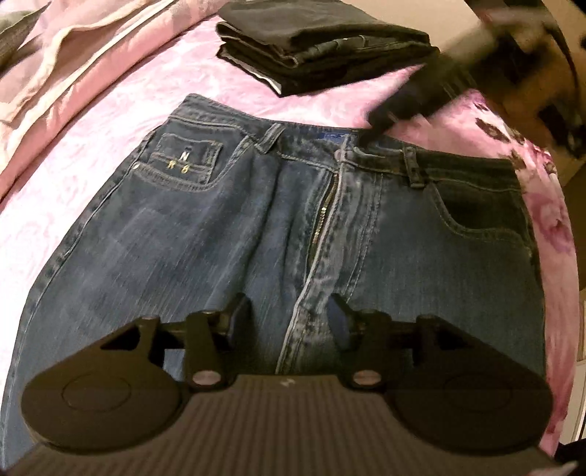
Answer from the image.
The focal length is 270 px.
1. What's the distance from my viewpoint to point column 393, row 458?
1.5 inches.
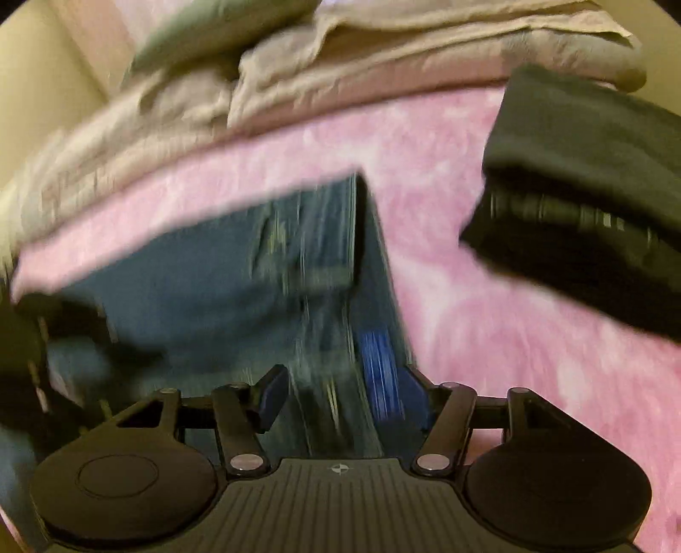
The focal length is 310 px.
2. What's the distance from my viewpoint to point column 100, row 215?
23.4 inches.
